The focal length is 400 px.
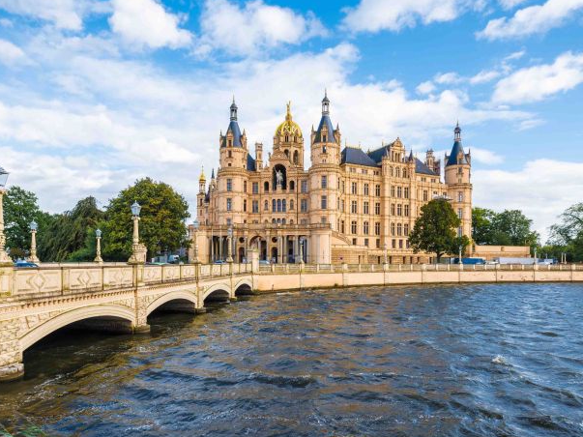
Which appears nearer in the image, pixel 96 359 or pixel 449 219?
pixel 96 359

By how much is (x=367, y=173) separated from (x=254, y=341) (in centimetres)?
6308

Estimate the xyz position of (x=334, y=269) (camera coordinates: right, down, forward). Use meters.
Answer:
(5.25, 6.20, 48.83)

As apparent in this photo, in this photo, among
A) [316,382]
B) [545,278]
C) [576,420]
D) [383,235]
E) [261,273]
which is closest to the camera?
[576,420]

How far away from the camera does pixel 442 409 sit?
11.4 m

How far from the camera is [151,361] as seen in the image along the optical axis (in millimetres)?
16228

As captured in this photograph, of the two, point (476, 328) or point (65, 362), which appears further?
point (476, 328)

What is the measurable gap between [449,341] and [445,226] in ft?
157

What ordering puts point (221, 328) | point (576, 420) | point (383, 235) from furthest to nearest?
point (383, 235)
point (221, 328)
point (576, 420)

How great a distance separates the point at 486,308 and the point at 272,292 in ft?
68.0

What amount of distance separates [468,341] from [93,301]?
58.0 feet

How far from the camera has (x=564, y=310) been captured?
32.2 meters

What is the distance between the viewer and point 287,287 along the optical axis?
44393 millimetres

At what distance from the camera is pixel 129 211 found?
1970 inches

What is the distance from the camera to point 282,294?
4185cm

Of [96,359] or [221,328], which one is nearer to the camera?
[96,359]

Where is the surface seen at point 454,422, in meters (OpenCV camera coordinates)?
(4.41, 5.52, 10.49)

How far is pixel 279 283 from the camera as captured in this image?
4359 centimetres

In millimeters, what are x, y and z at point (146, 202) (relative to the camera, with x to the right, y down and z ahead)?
(-17313, -1868, 50107)

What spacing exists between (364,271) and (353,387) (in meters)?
39.2

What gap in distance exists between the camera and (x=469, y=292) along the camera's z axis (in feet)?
152

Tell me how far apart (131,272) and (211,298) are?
18.1m

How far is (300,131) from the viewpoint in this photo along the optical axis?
80409 millimetres
